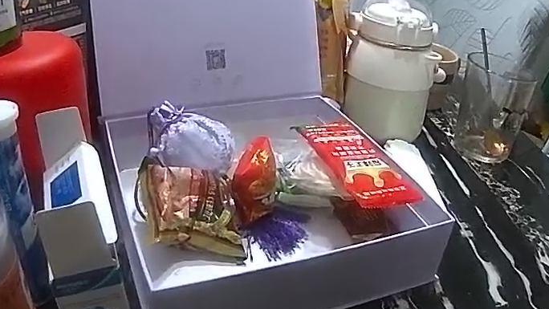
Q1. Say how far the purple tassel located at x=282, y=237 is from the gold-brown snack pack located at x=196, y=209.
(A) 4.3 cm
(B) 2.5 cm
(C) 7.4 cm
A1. C

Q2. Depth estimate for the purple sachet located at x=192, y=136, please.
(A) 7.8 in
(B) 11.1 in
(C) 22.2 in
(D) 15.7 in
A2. D

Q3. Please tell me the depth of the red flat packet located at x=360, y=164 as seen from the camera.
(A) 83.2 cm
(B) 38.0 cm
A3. B

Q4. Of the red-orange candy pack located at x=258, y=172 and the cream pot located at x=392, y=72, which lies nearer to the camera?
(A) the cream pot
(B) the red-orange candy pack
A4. B

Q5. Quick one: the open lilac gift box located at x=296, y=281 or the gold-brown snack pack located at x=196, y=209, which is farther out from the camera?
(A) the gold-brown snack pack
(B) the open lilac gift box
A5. A

